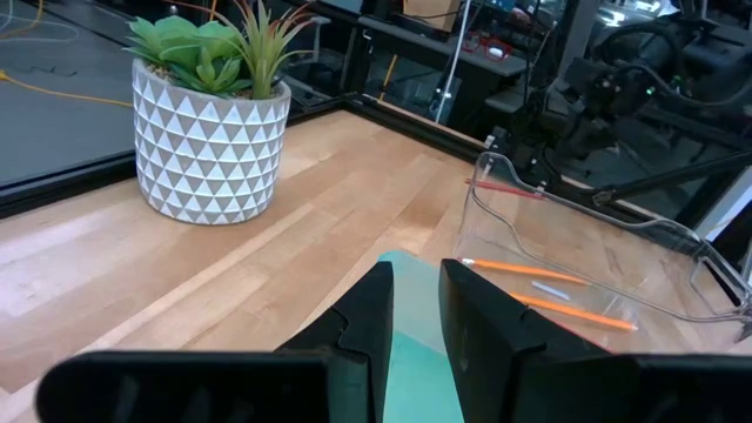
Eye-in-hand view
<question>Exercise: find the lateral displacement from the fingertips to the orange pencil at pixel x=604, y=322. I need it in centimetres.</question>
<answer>right: 22.7</answer>
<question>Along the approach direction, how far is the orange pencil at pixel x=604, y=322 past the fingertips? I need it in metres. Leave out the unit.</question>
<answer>0.241</answer>
